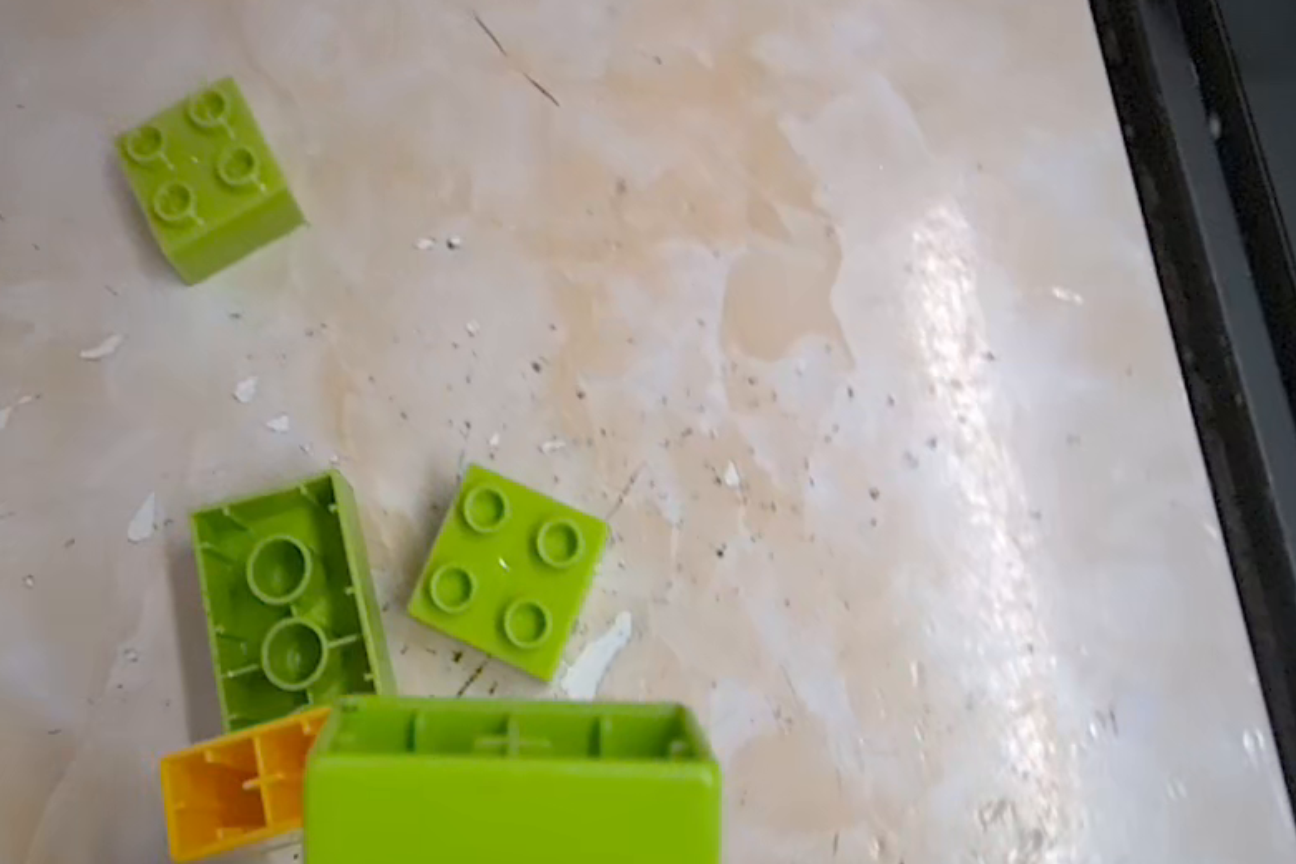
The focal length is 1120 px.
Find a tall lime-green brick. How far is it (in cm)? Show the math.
Location: (201, 171)
Endpoints: (168, 109), (246, 255)
Apparent span = sqrt((246 - 168)**2 + (255 - 109)**2) = 166 px
True span ~ 3.6 cm
Depth = focal length * true span / apparent span = 1120 * 3.6 / 166 = 24.3 cm
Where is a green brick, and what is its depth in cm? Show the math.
Location: (511, 558)
Endpoints: (435, 539), (581, 603)
Apparent span = sqrt((581 - 435)**2 + (603 - 539)**2) = 159 px
True span ~ 3.2 cm
Depth = focal length * true span / apparent span = 1120 * 3.2 / 159 = 22.5 cm
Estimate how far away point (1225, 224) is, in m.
0.254
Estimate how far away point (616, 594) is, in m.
0.239
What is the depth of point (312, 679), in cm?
21.7
